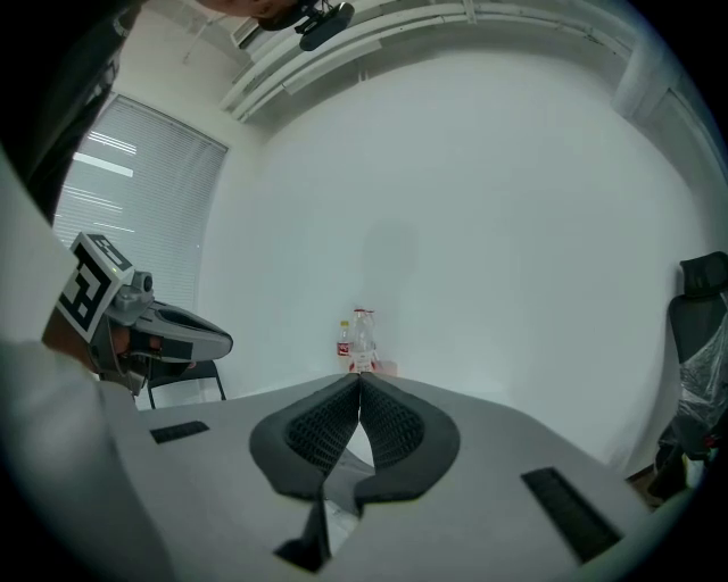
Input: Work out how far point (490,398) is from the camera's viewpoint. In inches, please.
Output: 16.2
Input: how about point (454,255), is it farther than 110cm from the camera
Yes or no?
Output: No.
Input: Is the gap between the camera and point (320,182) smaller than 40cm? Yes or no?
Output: No.
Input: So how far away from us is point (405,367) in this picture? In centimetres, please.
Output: 55.6
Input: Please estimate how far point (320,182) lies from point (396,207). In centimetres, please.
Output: 46.1
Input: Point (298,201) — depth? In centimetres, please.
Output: 84.2
